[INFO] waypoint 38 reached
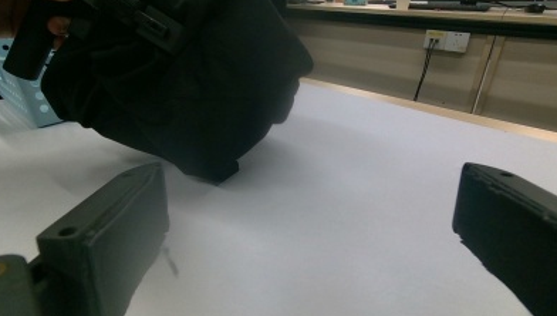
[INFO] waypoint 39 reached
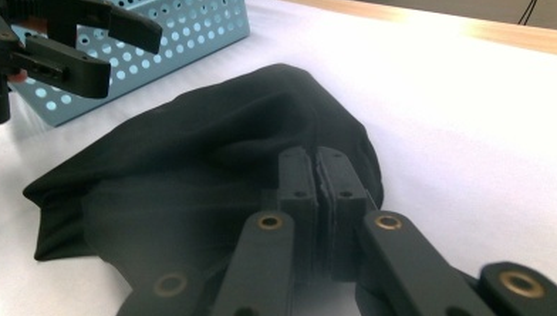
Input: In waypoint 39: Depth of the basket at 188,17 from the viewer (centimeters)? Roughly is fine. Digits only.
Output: 36
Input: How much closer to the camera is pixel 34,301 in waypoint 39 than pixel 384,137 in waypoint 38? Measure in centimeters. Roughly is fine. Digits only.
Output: 17
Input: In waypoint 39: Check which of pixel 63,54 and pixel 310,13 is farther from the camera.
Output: pixel 310,13
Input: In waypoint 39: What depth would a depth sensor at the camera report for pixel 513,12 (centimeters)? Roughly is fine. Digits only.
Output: 113
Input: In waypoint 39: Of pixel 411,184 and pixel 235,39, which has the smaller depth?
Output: pixel 411,184
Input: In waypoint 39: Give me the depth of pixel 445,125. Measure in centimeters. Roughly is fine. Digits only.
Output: 23
